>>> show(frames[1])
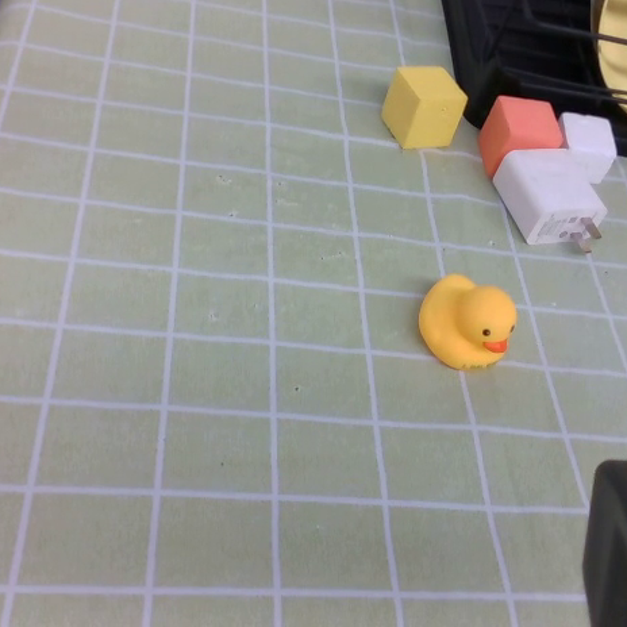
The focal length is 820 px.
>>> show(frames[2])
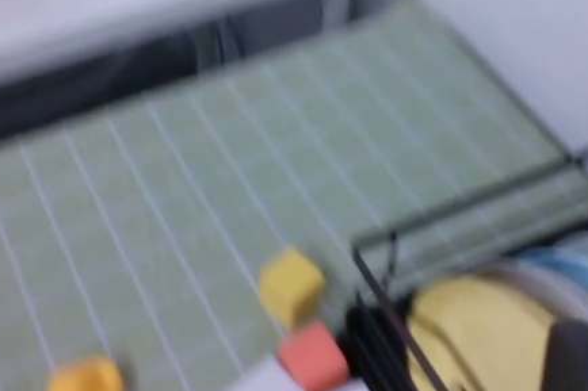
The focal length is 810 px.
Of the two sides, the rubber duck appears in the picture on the left.
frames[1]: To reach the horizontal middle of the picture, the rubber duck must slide left.
